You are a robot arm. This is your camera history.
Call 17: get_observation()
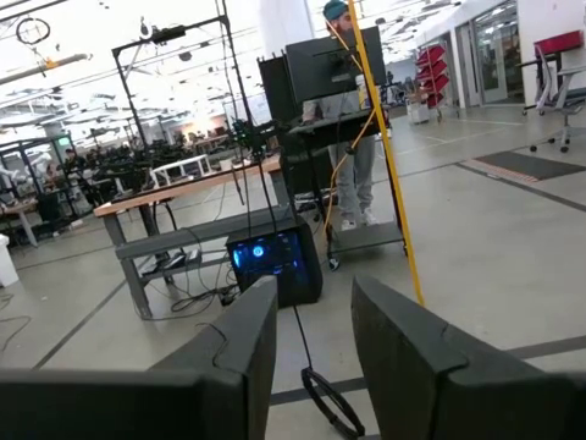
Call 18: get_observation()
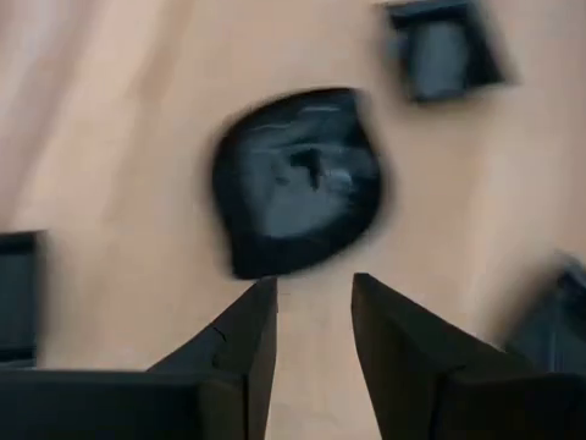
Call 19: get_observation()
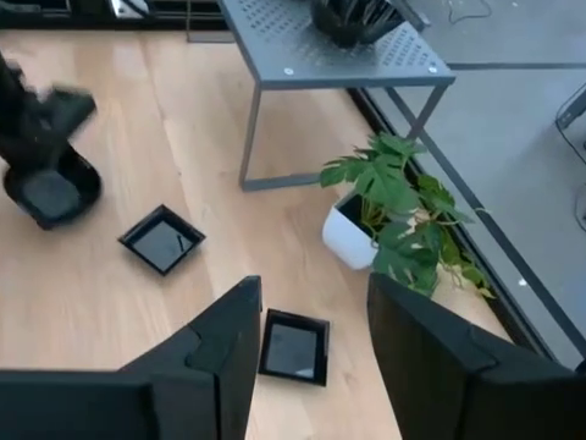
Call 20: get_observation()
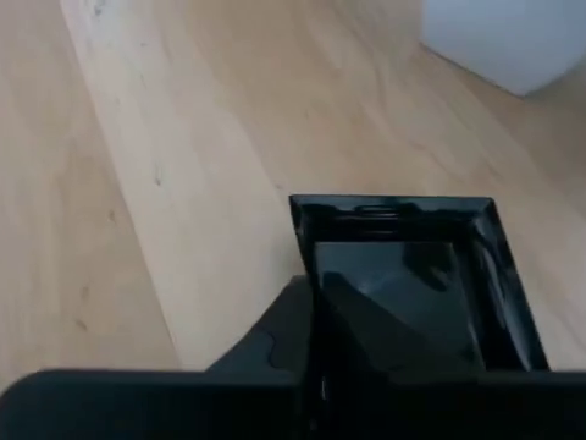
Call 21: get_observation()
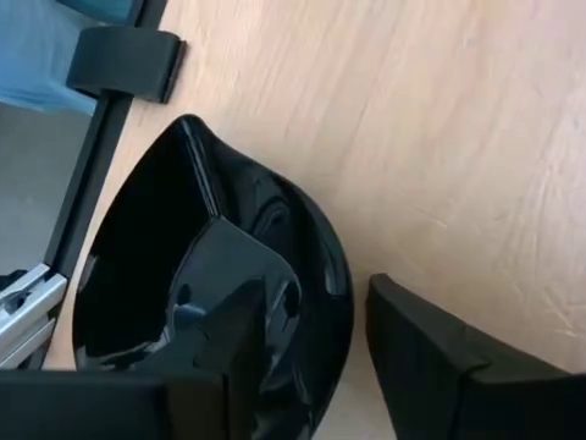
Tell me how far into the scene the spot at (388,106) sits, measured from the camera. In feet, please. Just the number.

0.4

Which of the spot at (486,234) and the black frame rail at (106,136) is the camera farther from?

black frame rail at (106,136)

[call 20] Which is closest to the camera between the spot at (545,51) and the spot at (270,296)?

spot at (270,296)

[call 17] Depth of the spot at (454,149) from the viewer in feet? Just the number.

16.4

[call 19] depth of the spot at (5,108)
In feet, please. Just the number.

1.0

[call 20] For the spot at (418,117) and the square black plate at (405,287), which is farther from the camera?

spot at (418,117)

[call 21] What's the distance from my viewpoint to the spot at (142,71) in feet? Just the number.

0.5

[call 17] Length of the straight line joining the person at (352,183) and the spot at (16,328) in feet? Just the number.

9.4

